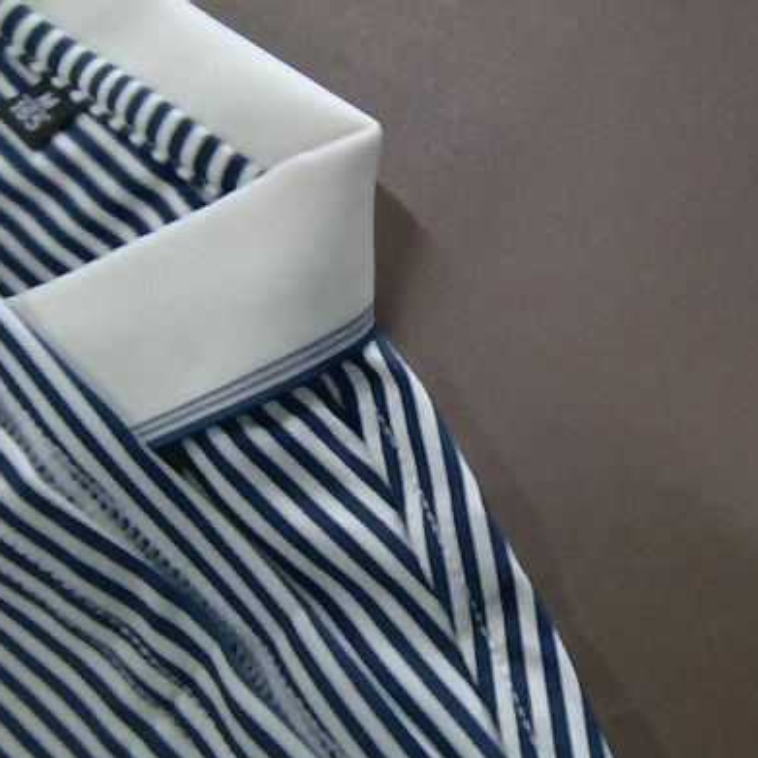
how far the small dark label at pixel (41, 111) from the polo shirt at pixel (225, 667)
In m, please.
0.12 m
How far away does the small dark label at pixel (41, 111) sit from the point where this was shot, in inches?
7 in
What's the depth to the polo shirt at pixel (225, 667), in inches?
7 in
